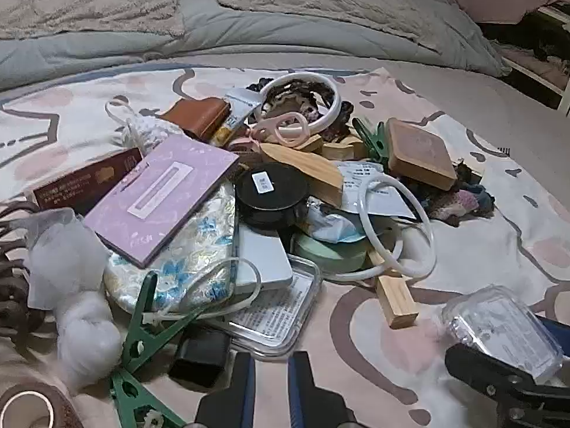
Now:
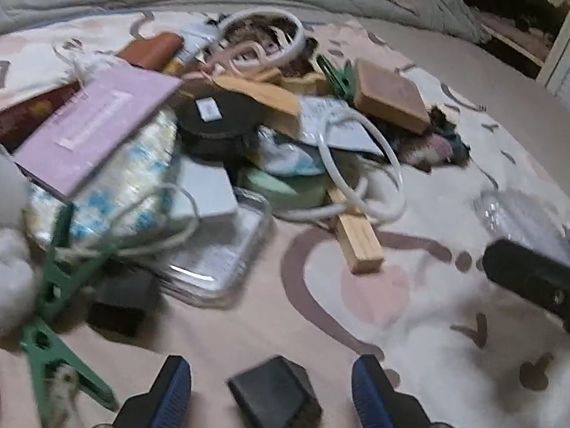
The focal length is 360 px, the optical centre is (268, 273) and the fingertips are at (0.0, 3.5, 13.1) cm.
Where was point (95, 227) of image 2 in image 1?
[174, 293]
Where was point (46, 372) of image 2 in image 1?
[137, 416]
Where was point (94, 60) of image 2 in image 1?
[149, 125]
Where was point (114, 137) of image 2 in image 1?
[181, 210]
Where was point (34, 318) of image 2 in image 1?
[119, 370]
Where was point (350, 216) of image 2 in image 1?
[388, 277]
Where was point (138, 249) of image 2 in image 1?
[211, 312]
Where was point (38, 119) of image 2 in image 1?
[102, 185]
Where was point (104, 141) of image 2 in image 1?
[171, 212]
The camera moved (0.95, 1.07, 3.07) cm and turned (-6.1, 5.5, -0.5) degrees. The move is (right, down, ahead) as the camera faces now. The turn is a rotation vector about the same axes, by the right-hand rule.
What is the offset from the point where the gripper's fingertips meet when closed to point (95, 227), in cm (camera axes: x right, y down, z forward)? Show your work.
Match in image 1: (174, 293)
Lens distortion: too large to triangulate
Depth by eye ~ 13.4 cm
Right of the camera ~ -7.0 cm
Down from the camera ~ -1.9 cm
Offset = (right, down, depth) - fingertips = (-7.0, -1.9, 13.4) - (0.0, 3.5, 13.1) = (-7.0, -5.4, 0.3) cm
Is that point where the fingertips would close? no
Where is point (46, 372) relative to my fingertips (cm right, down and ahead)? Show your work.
Match in image 1: (137, 416)
Lens distortion: too large to triangulate
Depth by eye ~ 11.1 cm
Right of the camera ~ -8.2 cm
Down from the camera ~ 3.7 cm
Offset = (right, down, depth) - fingertips = (-8.2, 3.7, 11.1) - (0.0, 3.5, 13.1) = (-8.2, 0.2, -2.0) cm
Is that point where the fingertips would close? no
